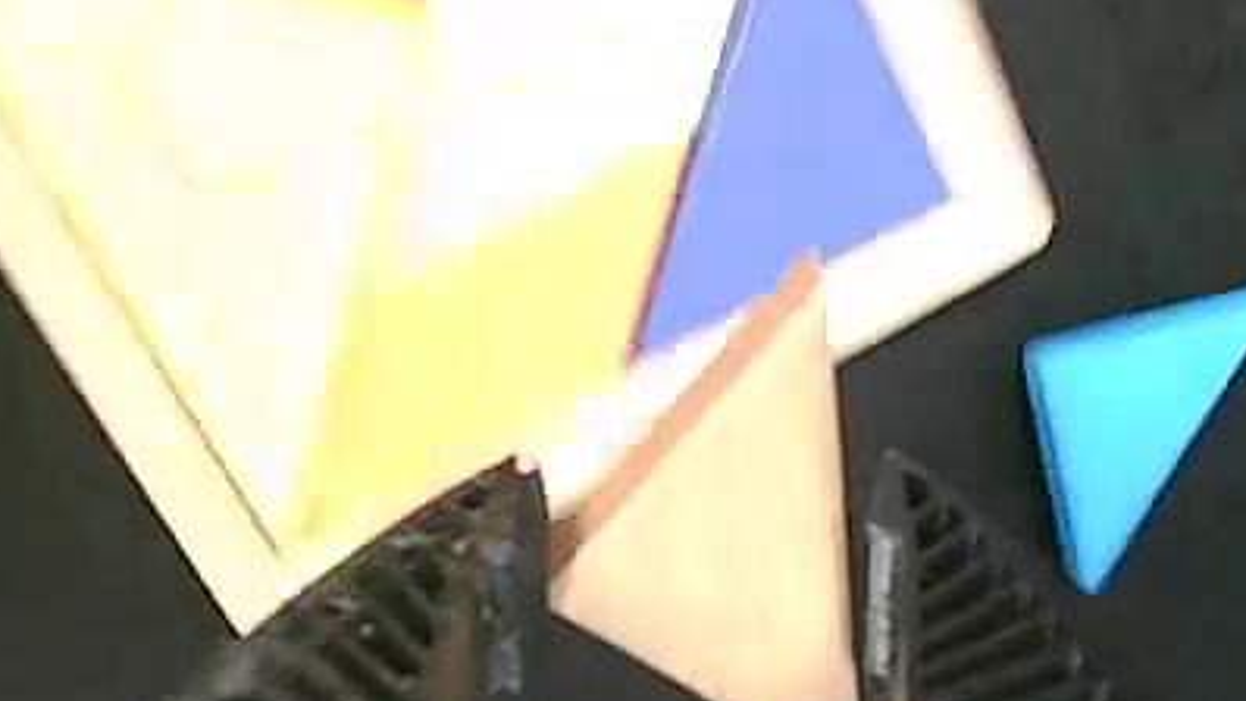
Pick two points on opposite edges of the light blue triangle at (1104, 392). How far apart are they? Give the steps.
Real size ≈ 2.6 cm
Opposite edges: (1028, 344), (1189, 446)
Size in the image = sqrt((1189 - 1028)^2 + (446 - 344)^2) = 191 px
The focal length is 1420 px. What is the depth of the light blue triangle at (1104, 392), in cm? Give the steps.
Depth = focal length * real size / size in the image = 1420 * 2.6 / 191 = 19.3 cm
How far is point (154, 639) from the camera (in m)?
0.193
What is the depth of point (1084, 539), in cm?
19.6
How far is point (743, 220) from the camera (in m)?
0.183
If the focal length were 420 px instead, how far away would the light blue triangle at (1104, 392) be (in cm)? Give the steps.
Depth = focal length * real size / size in the image = 420 * 2.6 / 191 = 5.7 cm
